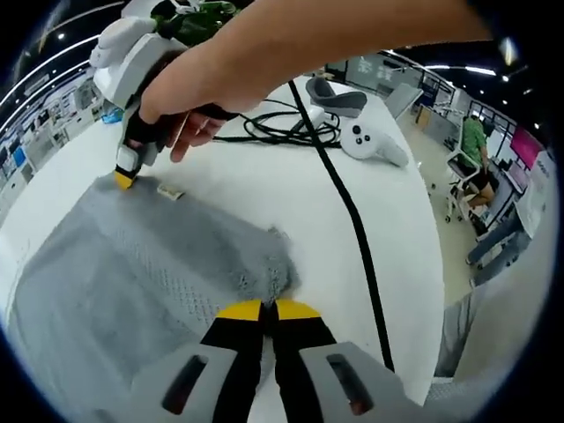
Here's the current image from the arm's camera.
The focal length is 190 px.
Which of the small tag at (169,191) and the point at (392,100) is at the front, depth-wise? -> the small tag at (169,191)
Which of the white controller at (369,143) and the point at (130,228) is at the front, depth-wise? -> the point at (130,228)
Which of the grey towel at (133,273) and the point at (259,192) is at the front, depth-wise? -> the grey towel at (133,273)
Which of the point at (337,108) and the point at (307,295) is at the front, depth-wise? -> the point at (307,295)
Which of the point at (370,322) and the point at (300,307) is at the front, depth-wise? -> the point at (300,307)
Measure how far the small tag at (169,191) and the grey towel at (133,273) are from each other. -> around 10.4 cm
Measure how far the point at (392,100) and the white controller at (369,143) are from each other. -> around 84.3 cm
